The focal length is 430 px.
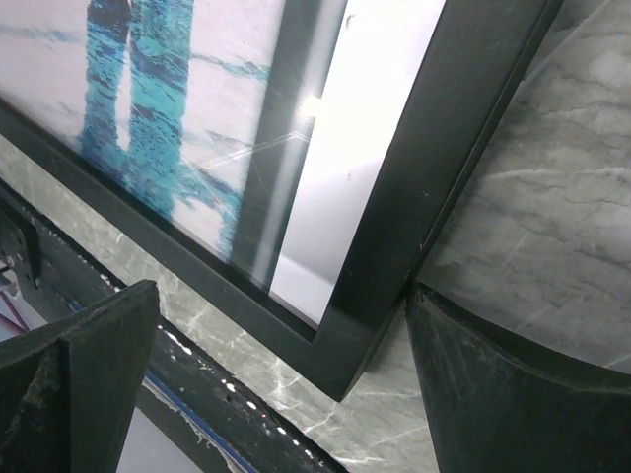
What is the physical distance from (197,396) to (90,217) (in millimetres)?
138

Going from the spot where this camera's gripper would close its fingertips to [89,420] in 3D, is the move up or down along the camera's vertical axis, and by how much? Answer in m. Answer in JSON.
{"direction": "down", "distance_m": 0.025}

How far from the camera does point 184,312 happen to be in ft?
0.820

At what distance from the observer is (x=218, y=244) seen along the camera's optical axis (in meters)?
0.202

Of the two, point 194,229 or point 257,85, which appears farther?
point 194,229

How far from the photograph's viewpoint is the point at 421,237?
0.133 metres

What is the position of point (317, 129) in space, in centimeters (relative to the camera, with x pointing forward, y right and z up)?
(14.7, 0.1, 3.7)

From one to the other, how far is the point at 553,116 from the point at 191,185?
147mm

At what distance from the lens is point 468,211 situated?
0.131 metres

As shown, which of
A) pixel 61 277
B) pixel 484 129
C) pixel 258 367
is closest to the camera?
pixel 484 129

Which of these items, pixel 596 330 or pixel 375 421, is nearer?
pixel 596 330

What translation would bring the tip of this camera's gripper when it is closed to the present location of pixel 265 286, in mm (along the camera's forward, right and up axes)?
(45, -10, -5)

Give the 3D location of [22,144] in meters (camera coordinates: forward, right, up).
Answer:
(0.268, -0.192, 0.060)

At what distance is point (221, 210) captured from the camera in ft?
0.631

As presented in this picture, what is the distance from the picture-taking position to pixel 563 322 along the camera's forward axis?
128mm

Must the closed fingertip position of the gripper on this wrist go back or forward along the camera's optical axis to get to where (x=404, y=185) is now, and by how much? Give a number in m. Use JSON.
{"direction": "back", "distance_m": 0.019}

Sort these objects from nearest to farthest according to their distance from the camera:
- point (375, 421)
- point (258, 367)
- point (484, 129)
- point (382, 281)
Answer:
point (484, 129), point (382, 281), point (375, 421), point (258, 367)

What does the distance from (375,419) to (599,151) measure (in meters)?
0.140

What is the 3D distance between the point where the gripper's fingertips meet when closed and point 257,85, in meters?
0.074

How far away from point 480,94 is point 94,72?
0.609 feet

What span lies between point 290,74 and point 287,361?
0.122 metres

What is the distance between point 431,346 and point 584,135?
0.217ft

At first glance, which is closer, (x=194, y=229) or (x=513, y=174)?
(x=513, y=174)

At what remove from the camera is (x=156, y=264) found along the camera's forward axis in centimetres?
24.7

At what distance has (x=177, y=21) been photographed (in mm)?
163

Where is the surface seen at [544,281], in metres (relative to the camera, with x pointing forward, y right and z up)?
(0.127, 0.066, -0.013)

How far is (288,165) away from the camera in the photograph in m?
0.161
